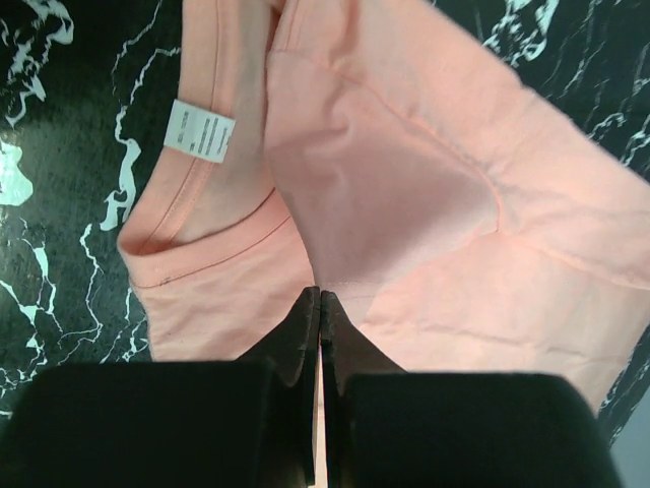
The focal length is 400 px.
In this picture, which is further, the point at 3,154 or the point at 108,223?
the point at 108,223

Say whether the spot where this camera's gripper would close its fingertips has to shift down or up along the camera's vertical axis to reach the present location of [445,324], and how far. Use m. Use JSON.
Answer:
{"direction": "down", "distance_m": 0.052}

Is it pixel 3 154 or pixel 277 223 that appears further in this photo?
pixel 277 223

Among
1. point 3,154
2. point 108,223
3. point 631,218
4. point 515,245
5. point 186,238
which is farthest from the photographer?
point 631,218

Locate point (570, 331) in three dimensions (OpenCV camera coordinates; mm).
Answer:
(293, 101, 472)

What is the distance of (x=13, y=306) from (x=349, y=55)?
23.5 cm

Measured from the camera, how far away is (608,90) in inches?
13.90

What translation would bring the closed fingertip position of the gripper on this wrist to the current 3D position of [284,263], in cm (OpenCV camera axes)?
(-2.7, -0.8, 12.3)

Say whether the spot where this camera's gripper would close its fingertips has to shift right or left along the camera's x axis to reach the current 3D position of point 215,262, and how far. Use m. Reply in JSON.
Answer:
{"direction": "left", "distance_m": 0.068}

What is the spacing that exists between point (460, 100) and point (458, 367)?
259 millimetres

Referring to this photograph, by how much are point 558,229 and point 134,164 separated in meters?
0.370

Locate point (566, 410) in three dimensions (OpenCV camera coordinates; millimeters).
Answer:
(20, 13, 32)

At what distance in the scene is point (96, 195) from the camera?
0.210 m

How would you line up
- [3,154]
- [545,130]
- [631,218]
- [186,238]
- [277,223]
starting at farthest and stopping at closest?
[631,218], [545,130], [277,223], [186,238], [3,154]

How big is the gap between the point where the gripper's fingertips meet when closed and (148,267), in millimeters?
118

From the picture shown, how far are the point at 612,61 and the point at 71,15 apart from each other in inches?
15.94

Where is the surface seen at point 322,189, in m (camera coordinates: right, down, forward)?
(-0.002, -0.035, 0.240)

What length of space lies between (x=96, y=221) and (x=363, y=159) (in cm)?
15.8

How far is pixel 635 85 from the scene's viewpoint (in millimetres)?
366

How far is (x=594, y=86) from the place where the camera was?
0.343m

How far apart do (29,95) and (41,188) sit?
0.146 ft

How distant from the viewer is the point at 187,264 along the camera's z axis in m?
0.239

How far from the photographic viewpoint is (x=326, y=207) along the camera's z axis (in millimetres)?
240

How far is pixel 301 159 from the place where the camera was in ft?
0.782

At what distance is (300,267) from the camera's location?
0.279 m

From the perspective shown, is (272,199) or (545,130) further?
(545,130)

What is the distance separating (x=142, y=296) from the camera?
22.4 cm
